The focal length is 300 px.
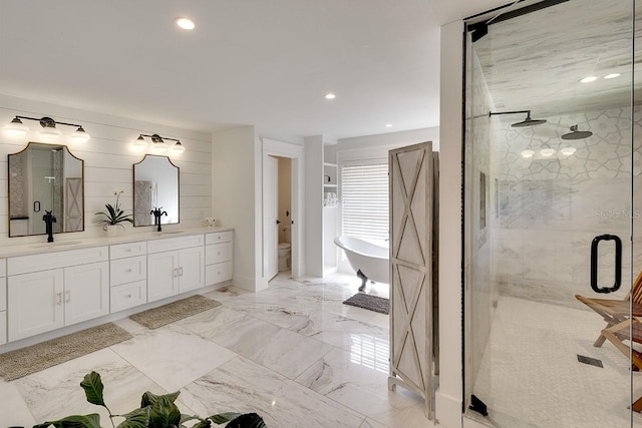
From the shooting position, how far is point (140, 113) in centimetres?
381

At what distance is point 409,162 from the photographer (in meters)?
2.14

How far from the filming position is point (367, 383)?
7.79ft

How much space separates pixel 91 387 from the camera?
3.46 feet

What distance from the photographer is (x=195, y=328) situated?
335cm

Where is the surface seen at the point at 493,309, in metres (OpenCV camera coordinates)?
(1.23, 0.68, 2.16)

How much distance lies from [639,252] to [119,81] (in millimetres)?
3889

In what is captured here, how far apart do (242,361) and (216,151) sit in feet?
11.3

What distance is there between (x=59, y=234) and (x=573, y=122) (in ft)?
15.7

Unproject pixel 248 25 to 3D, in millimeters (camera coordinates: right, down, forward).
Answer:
(-447, -1160, 1865)

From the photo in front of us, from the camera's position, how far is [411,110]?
12.3ft

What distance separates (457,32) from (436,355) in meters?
2.09

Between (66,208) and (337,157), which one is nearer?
(66,208)

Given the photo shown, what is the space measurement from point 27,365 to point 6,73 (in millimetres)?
2479

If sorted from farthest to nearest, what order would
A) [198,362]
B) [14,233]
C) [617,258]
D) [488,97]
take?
[14,233] → [198,362] → [488,97] → [617,258]

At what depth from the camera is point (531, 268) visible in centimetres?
195

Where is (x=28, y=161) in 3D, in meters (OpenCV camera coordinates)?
(-3.11, -0.55, 3.23)

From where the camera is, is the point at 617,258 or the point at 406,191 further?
the point at 406,191

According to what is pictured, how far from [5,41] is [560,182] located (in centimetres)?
363

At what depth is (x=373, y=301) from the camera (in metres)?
4.17

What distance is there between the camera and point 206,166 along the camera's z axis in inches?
196

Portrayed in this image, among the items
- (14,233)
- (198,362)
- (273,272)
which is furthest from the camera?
(273,272)

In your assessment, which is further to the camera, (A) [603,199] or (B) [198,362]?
(B) [198,362]
